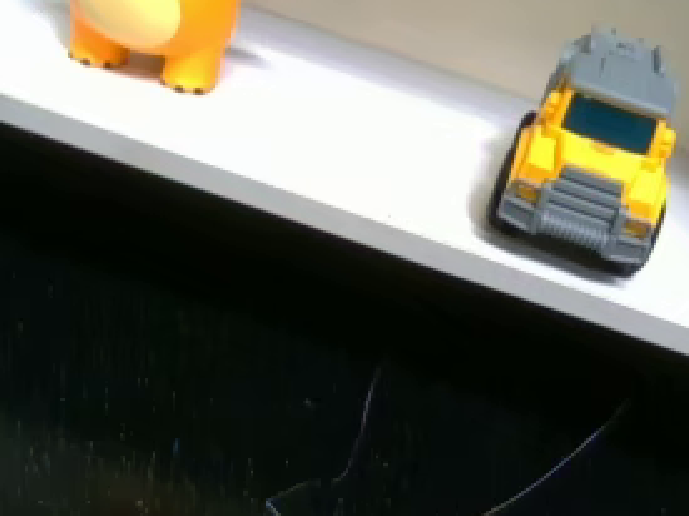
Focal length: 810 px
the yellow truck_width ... 5.5 centimeters
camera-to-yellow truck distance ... 28.3 centimeters
